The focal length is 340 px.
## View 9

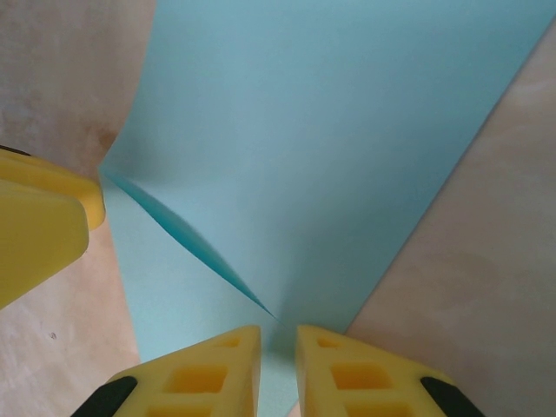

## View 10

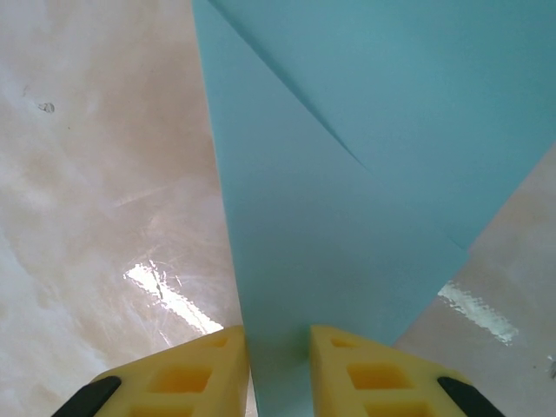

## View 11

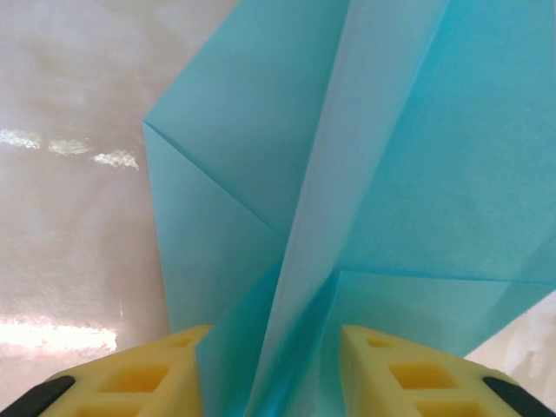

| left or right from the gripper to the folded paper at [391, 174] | Right |
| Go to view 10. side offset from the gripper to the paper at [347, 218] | 0.02 m right |
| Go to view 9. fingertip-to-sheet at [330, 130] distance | 0.06 m |
